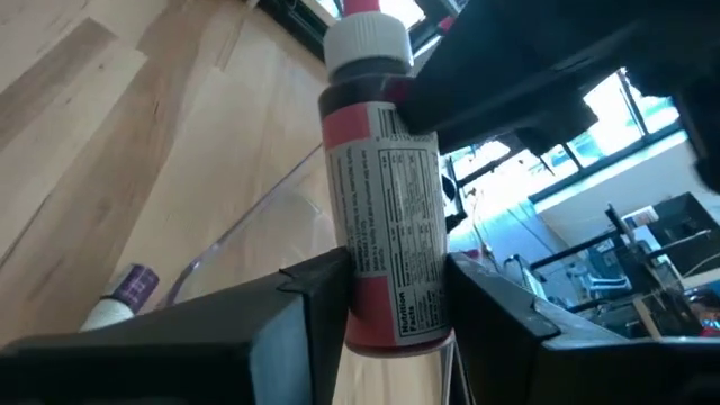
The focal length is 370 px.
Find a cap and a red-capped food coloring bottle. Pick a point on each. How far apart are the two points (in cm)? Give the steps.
Cap: pixel (368, 35), depth: about 10.3 cm
Red-capped food coloring bottle: pixel (384, 170), depth: about 9.8 cm
Offset in the image plane: about 3.9 cm
Depth offset = 10.3 - 9.8 = 0.5 cm
Total distance = sqrt(offset in the image plane^2 + depth offset^2) = sqrt(3.9^2 + 0.5^2) = 3.9 cm
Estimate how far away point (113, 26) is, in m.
0.279
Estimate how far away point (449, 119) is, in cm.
9.9
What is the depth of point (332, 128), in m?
0.104
